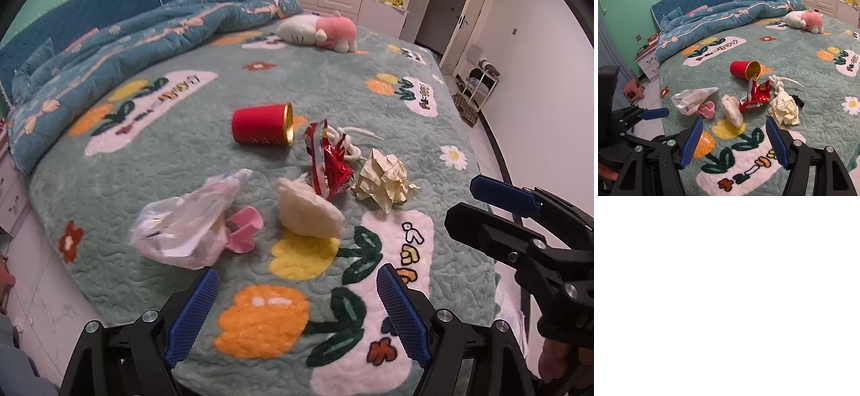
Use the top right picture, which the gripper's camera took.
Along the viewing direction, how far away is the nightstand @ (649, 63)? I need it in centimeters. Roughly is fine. 135 cm
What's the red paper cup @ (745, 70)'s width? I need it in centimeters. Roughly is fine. 5 cm
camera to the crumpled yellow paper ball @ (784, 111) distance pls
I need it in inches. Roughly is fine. 9 in
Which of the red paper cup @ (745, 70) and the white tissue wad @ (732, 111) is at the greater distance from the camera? the red paper cup
